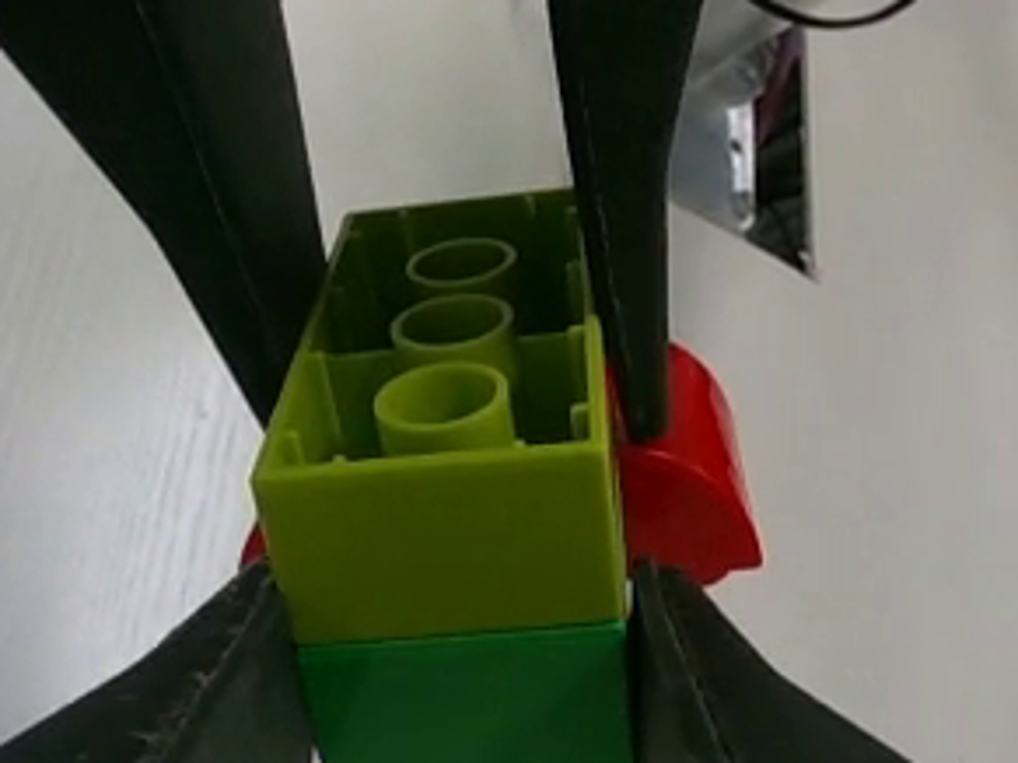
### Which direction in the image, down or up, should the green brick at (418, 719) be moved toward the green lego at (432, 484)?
up

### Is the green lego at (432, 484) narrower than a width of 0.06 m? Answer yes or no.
Yes.

